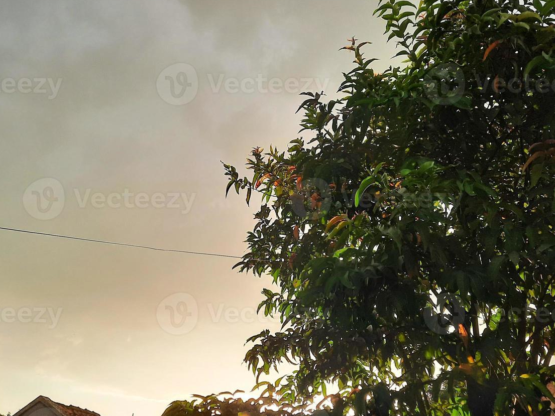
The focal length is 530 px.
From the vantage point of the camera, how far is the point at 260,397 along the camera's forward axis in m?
6.24

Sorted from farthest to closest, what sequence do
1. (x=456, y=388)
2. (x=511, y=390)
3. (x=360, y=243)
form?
(x=456, y=388) → (x=360, y=243) → (x=511, y=390)

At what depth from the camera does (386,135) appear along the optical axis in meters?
7.39

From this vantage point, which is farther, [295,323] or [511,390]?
[295,323]

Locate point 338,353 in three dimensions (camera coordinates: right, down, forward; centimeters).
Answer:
(79, 186, 672)

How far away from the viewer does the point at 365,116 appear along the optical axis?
252 inches

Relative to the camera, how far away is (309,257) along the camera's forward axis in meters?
7.91

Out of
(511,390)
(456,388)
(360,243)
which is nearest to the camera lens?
(511,390)

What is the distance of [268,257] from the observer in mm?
8975

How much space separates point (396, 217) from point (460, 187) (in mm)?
792

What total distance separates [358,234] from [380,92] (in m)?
1.83

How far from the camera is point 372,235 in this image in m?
5.48

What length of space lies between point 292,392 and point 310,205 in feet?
8.99

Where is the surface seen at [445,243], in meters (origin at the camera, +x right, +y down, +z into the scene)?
(1.80, 0.38, 5.60)

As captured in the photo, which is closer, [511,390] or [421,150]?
[511,390]

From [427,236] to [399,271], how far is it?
84 cm

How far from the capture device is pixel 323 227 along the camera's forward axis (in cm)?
783

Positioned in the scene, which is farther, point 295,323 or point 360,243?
point 295,323

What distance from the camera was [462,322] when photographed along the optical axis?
20.3 ft

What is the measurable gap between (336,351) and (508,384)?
7.17 feet

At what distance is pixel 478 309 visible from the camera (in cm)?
683

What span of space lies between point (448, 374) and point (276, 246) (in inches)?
155

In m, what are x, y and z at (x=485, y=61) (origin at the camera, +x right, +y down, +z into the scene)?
(2.41, -1.68, 6.07)
